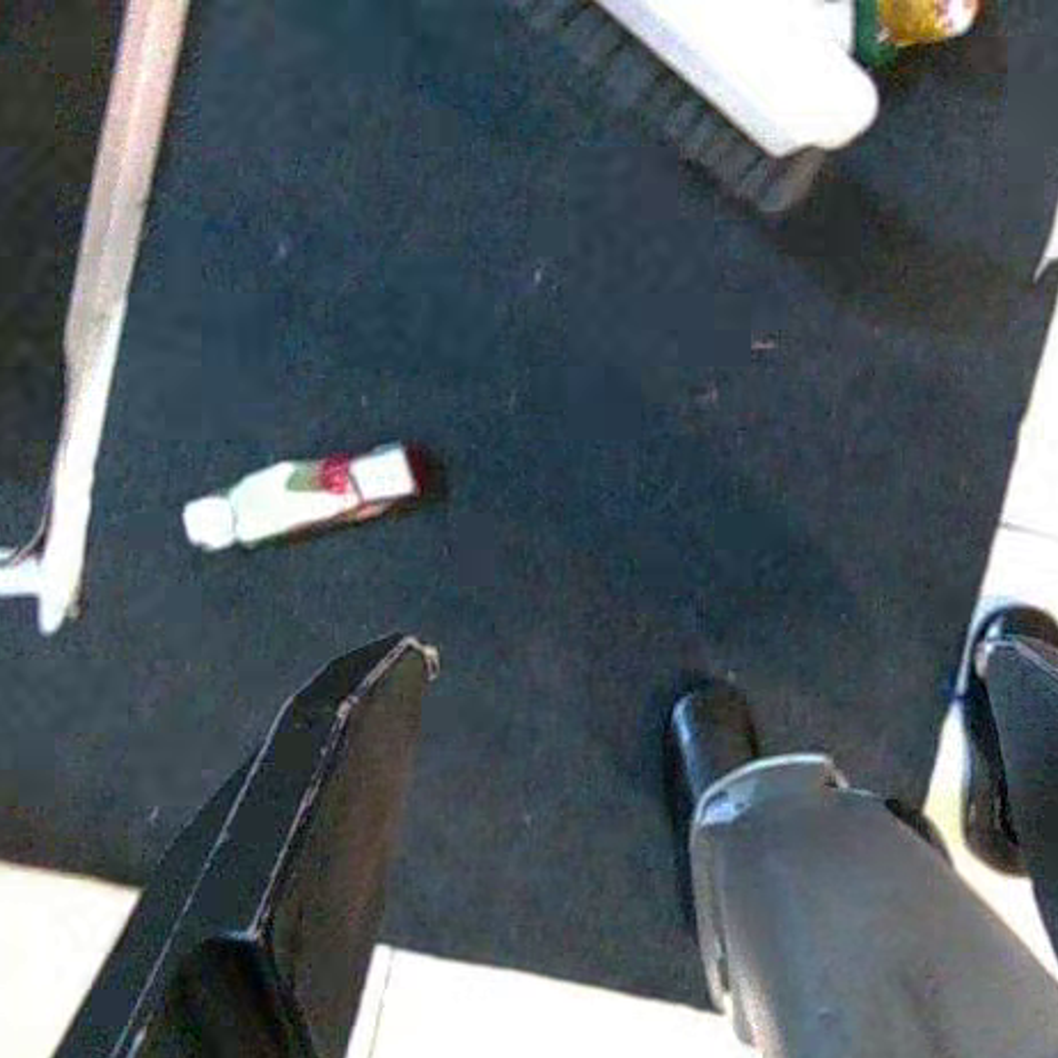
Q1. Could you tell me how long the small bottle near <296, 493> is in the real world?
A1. 16.2 cm end to end.

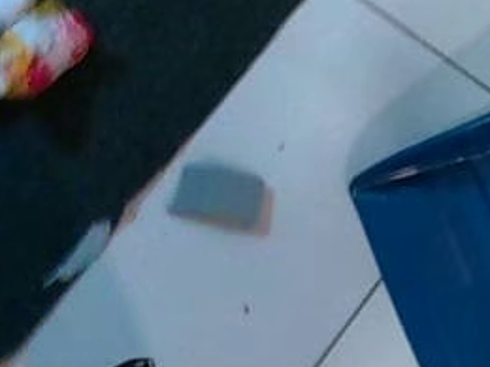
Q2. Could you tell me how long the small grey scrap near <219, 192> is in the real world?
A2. 9.1 cm end to end.

